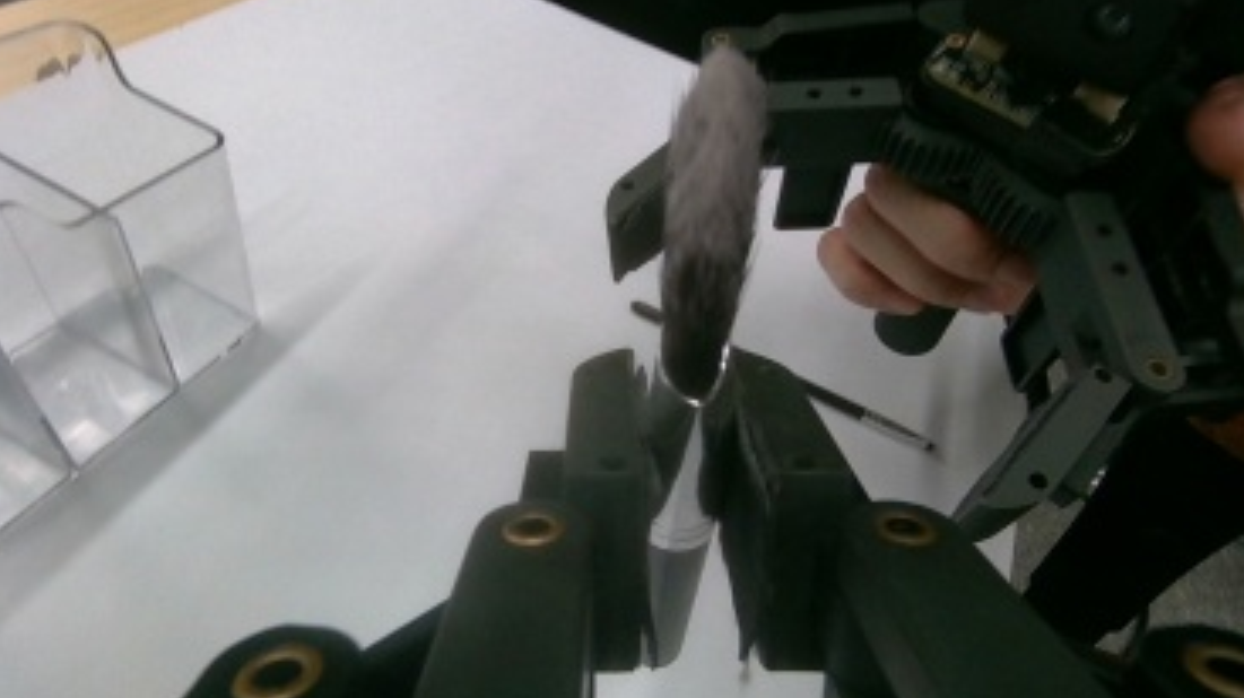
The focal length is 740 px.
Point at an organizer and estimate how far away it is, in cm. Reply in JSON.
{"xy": [69, 286], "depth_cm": 19.9}
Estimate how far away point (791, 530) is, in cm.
7.1
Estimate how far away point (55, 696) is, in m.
0.197
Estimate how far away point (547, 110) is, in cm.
43.2
